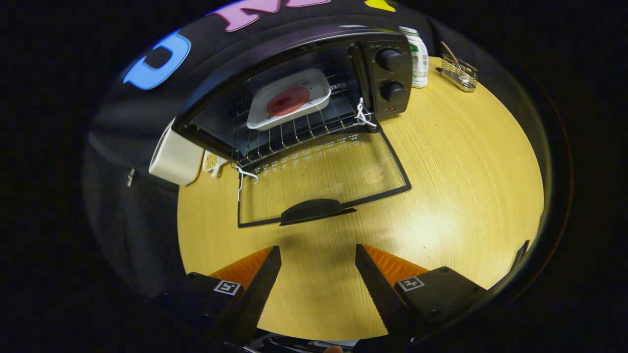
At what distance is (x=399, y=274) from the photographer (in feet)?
0.26

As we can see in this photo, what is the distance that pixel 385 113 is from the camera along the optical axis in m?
0.22

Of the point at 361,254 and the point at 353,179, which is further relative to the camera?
the point at 353,179

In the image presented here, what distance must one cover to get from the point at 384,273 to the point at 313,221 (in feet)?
0.56

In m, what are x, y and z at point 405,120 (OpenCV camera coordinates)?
(0.159, -0.131, 0.243)

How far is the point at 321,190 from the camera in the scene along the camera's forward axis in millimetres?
260

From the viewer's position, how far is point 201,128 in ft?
0.62

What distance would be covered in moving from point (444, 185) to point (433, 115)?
160 mm

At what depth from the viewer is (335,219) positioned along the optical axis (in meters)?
0.24

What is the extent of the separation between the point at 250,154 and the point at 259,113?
87mm

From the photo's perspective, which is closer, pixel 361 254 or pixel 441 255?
pixel 361 254

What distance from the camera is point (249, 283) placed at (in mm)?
76

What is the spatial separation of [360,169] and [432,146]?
0.453 ft

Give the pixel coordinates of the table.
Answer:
(466, 162)

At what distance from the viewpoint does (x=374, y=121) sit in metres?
0.22

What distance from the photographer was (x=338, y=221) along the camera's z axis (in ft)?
0.78

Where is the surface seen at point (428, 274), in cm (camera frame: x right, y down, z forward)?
(6.6, 6.3, 6.3)

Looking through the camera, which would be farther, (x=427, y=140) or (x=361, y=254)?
(x=427, y=140)
